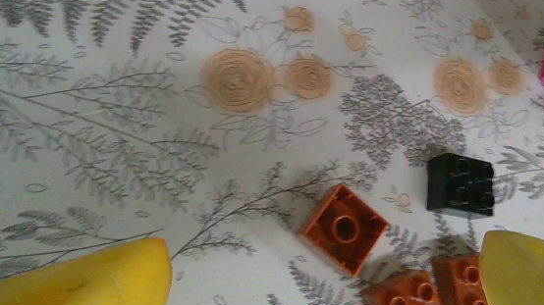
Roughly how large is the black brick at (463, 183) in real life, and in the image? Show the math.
Actual size ≈ 3.6 cm
Edges: (427, 180), (492, 187)
Apparent size = sqrt((492 - 427)^2 + (187 - 180)^2) = 65 px
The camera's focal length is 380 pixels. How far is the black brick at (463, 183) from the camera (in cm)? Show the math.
Distance from the camera = focal length * actual size / apparent size = 380 * 3.6 / 65 = 21.0 cm
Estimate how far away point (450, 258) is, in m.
0.214
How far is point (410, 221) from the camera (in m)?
0.217
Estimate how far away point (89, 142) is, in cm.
18.4
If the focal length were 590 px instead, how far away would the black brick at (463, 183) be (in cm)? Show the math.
Distance from the camera = focal length * actual size / apparent size = 590 * 3.6 / 65 = 32.7 cm
